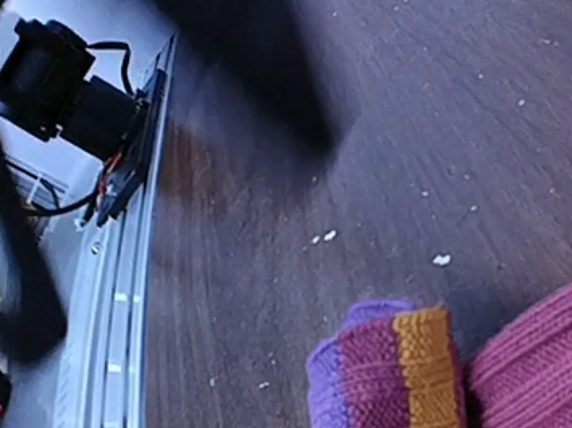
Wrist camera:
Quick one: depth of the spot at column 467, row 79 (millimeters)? Roughly 156 mm.
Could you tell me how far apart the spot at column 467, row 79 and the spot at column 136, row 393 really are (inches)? They're about 7.8 in apart.
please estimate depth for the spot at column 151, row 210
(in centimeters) 35.1 cm, roughly.
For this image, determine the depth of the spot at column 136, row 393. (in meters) Estimated at 0.245 m.
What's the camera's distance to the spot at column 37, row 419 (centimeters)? I'd say 37.8 cm.
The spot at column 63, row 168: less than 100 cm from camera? yes
